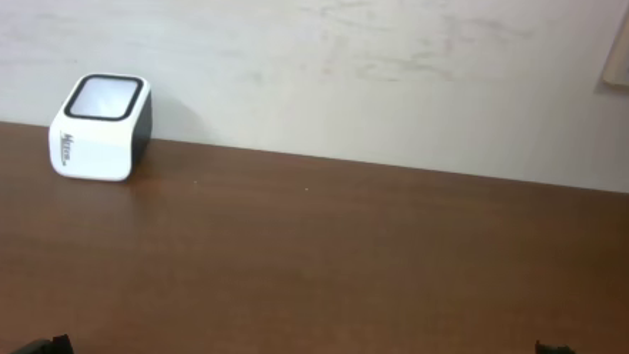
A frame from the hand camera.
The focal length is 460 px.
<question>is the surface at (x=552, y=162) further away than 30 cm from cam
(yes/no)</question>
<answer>Yes.</answer>
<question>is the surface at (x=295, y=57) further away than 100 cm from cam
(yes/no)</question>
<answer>No.</answer>
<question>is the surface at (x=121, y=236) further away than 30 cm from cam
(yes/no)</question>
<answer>Yes.</answer>
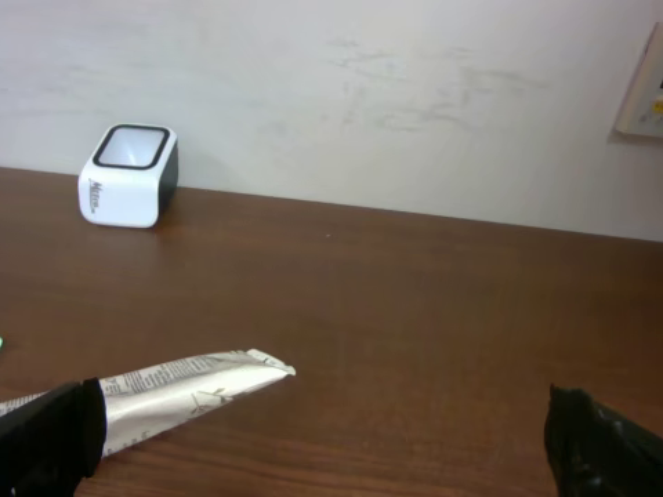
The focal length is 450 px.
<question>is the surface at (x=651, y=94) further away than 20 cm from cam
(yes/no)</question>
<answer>Yes.</answer>
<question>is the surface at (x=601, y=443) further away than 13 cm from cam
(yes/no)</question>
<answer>No.</answer>
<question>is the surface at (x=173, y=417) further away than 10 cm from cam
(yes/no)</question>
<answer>Yes.</answer>
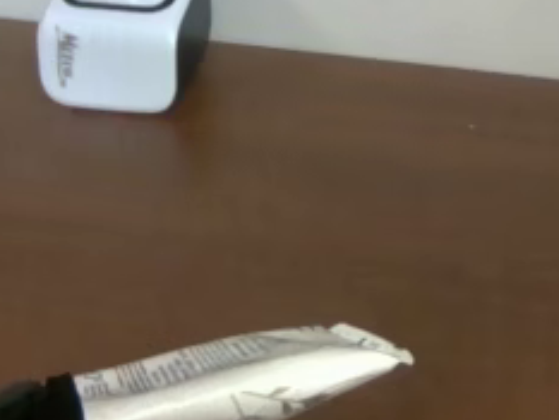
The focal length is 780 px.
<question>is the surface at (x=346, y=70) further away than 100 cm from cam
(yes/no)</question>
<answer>No.</answer>
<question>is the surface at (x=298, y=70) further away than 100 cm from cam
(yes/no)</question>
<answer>No.</answer>
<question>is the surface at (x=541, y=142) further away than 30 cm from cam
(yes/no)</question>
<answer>Yes.</answer>
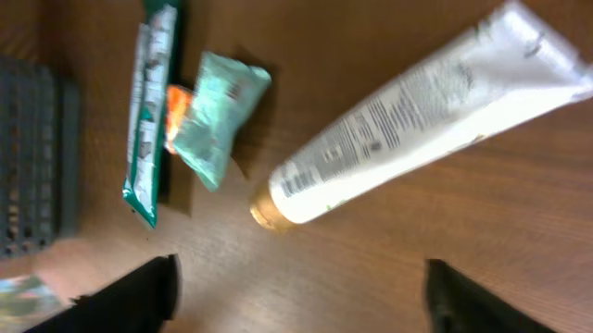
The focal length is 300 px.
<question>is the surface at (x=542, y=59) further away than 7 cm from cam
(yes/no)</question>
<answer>Yes.</answer>
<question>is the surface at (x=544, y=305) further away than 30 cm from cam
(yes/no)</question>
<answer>No.</answer>
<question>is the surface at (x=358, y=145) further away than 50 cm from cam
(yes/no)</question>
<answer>No.</answer>
